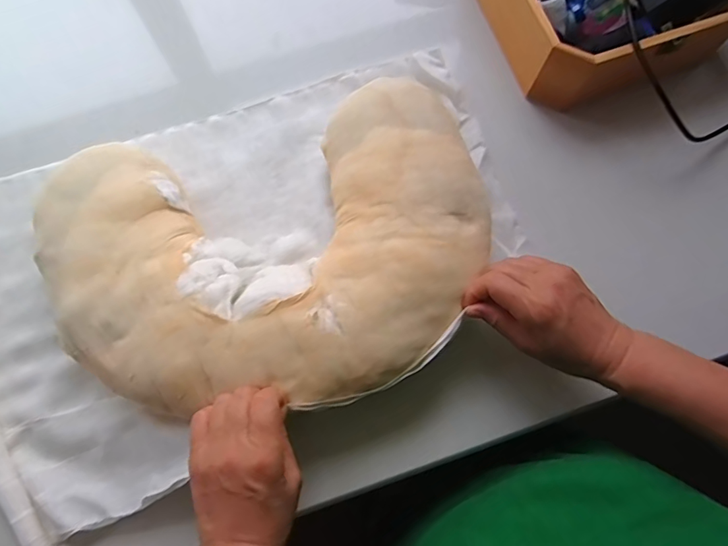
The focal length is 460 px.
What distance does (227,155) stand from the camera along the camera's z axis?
0.516 m

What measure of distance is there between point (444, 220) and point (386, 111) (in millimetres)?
122

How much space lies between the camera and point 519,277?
0.388m

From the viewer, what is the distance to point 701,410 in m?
0.347

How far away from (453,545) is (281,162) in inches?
15.61

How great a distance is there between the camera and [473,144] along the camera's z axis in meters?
0.520

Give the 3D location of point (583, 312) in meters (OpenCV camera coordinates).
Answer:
(0.178, 0.032, 0.377)

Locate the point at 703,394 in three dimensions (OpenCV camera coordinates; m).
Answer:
(0.252, 0.090, 0.345)

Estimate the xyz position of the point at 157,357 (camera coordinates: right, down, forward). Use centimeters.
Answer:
(-16.8, 6.9, 38.0)

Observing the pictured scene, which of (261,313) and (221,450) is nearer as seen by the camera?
(221,450)

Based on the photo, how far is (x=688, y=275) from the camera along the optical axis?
63.3cm

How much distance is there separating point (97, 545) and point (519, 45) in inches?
25.58

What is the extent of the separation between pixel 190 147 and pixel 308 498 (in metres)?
0.390

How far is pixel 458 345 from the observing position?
0.482 m

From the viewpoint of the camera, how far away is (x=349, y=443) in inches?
18.96

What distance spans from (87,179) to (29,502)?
0.299m

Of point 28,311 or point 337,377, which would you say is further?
point 28,311

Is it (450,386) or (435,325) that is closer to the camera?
(435,325)

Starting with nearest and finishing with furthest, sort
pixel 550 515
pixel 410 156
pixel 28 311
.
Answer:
pixel 550 515, pixel 410 156, pixel 28 311

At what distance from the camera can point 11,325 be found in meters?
0.468

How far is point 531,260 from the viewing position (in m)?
0.411

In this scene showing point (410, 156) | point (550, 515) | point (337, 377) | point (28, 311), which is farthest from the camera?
point (28, 311)

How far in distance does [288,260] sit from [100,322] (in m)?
0.180
